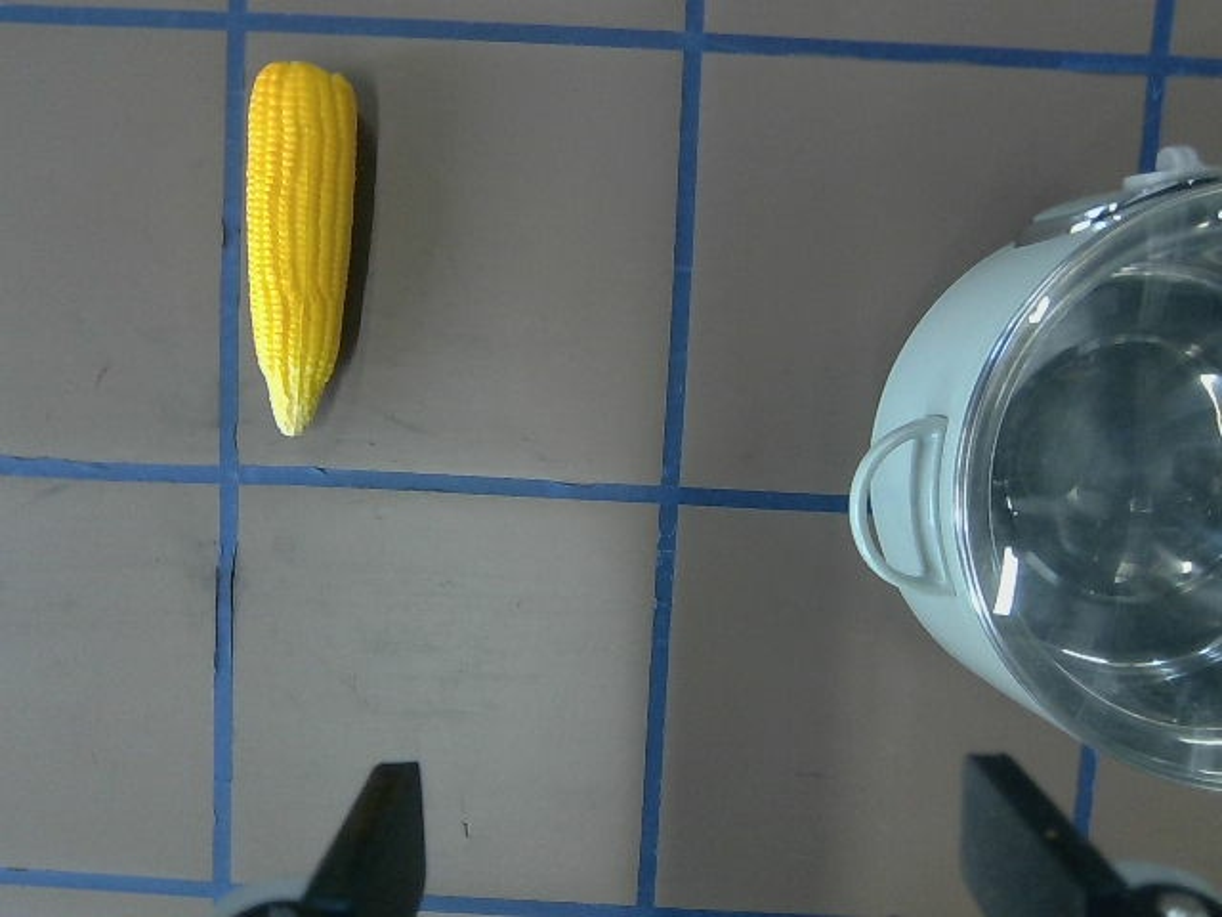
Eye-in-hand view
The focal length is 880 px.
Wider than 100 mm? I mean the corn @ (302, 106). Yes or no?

No

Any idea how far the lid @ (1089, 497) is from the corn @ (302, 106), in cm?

Somewhere around 42.8 cm.

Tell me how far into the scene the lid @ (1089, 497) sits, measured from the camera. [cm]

Around 43.1 cm.

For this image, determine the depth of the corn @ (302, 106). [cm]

Estimated at 42.7 cm.

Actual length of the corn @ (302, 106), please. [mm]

Approximately 183 mm.

